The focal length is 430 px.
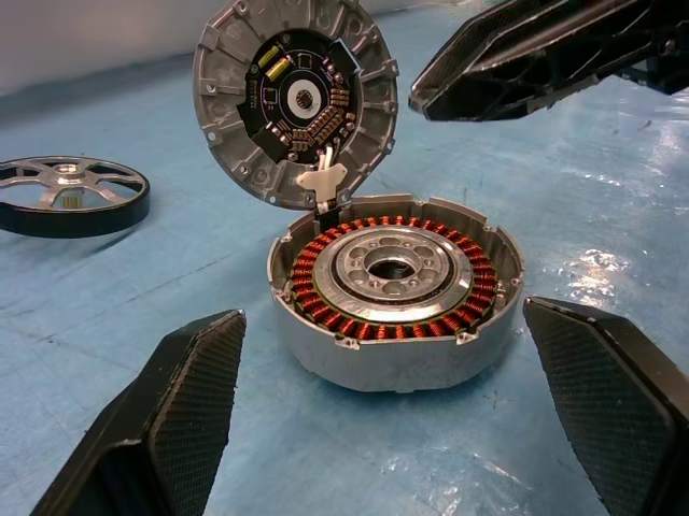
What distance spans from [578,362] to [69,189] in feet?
0.859

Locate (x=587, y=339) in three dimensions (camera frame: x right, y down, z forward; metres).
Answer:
(0.046, 0.014, 0.079)

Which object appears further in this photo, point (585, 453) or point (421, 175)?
point (421, 175)

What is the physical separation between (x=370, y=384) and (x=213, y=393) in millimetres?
68

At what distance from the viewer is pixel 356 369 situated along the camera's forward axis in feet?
0.455

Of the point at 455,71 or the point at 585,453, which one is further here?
the point at 455,71

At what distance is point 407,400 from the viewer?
152 mm

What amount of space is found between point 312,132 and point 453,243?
77 mm

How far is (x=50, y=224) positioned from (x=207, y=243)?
3.05 inches

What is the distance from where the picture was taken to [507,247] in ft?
0.551

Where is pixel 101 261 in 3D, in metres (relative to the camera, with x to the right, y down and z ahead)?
(-0.130, -0.001, 0.224)

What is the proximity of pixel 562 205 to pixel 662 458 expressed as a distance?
0.717 ft

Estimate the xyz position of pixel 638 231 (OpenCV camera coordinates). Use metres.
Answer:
(0.162, -0.018, 0.231)

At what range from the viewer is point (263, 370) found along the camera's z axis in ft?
0.544

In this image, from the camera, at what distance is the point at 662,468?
6.1 centimetres

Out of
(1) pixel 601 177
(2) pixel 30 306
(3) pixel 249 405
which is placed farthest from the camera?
(1) pixel 601 177

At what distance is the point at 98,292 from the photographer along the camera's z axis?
204 millimetres

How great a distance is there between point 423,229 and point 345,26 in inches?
3.56

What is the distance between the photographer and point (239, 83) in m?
0.161

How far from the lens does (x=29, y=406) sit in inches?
6.09

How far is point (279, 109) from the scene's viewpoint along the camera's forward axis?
0.175 m

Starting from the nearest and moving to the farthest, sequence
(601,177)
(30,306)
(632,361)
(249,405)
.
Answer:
1. (632,361)
2. (249,405)
3. (30,306)
4. (601,177)

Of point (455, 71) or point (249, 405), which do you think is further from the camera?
point (249, 405)
